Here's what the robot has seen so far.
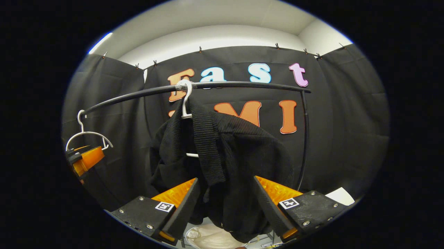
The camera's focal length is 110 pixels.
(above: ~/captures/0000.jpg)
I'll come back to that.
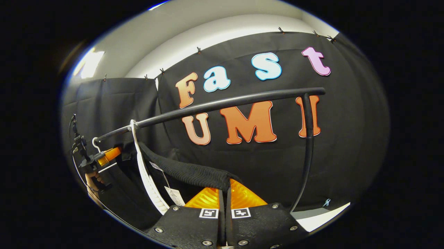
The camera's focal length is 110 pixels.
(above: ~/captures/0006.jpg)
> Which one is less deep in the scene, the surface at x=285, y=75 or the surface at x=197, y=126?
surface at x=285, y=75
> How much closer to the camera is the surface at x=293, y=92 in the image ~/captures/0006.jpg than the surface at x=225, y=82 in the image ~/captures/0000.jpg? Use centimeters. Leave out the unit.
7.7
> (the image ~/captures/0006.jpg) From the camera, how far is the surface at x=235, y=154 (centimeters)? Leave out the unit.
87.9
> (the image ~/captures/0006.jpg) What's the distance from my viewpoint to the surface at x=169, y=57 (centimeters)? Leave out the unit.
106.3
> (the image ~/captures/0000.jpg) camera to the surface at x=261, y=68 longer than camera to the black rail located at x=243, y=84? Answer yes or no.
yes
